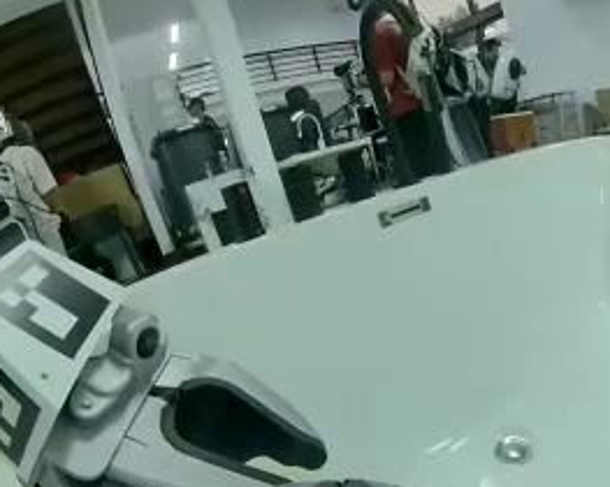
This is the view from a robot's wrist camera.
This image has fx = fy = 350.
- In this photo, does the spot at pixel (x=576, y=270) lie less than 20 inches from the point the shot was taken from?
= no
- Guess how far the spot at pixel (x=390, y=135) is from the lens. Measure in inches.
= 23.1
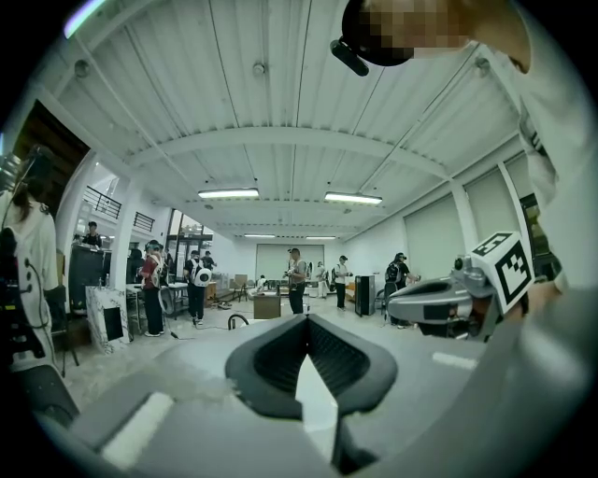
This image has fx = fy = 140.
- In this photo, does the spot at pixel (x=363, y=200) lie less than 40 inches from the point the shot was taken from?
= no
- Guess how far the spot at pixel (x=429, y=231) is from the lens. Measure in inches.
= 95.1
